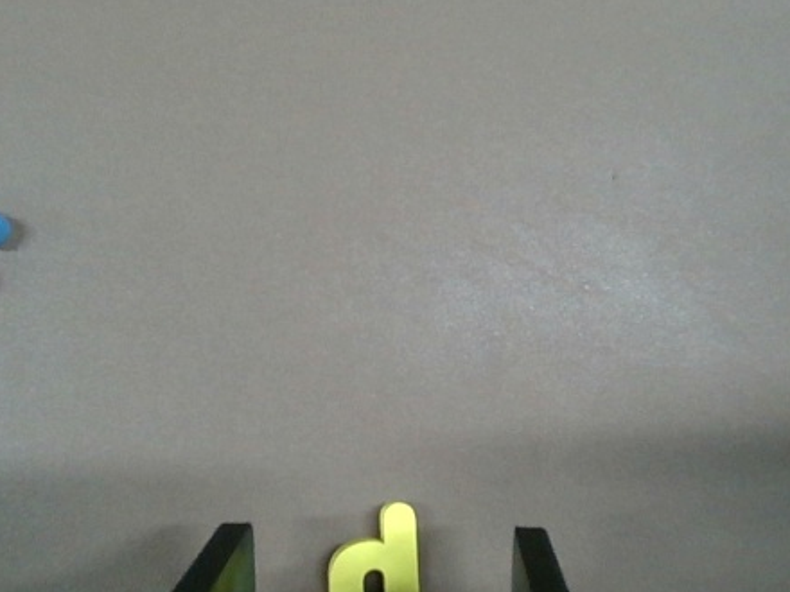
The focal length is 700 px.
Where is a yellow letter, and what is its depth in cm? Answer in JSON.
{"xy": [390, 555], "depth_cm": 17.8}
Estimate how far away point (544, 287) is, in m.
0.204
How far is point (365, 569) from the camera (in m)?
0.177
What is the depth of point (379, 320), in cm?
19.4
